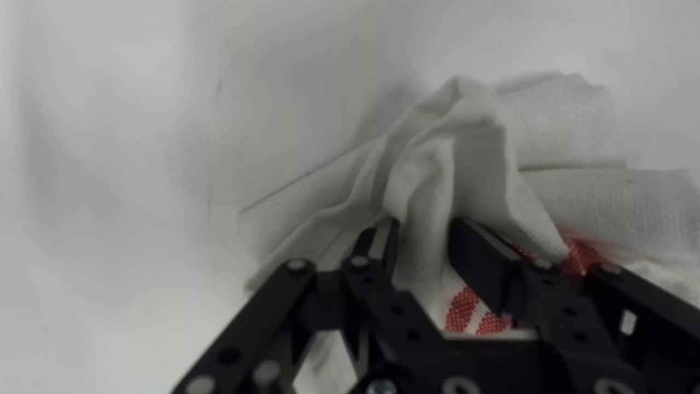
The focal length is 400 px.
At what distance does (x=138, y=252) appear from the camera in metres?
0.182

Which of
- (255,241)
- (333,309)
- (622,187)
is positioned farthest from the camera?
(255,241)

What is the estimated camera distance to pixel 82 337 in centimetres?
20.0

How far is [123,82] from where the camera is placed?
0.511 ft

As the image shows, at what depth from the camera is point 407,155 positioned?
0.154 meters

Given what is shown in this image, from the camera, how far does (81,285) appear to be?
19.0cm

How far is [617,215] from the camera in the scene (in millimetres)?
147

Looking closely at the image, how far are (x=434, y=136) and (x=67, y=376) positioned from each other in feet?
0.724

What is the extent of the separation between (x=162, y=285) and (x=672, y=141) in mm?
227

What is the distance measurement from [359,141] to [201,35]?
0.233ft

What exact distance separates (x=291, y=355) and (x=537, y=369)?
0.203ft

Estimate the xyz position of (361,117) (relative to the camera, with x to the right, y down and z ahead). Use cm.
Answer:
(0.5, -3.2, 15.9)

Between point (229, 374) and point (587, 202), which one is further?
point (587, 202)

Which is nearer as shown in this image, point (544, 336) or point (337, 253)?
point (544, 336)

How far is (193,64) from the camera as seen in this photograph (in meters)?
0.153

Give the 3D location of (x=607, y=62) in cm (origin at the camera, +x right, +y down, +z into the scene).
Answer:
(9.6, -5.1, 15.0)

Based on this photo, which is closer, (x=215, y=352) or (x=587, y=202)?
(x=215, y=352)

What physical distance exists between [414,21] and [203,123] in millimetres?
90

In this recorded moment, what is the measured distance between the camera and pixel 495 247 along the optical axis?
0.136 metres

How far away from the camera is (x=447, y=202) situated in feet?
0.505

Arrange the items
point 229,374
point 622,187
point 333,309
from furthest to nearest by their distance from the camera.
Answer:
point 622,187 → point 333,309 → point 229,374

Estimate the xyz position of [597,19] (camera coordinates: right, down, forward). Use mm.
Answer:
(89, -64, 145)

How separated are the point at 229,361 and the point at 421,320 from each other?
0.043 meters
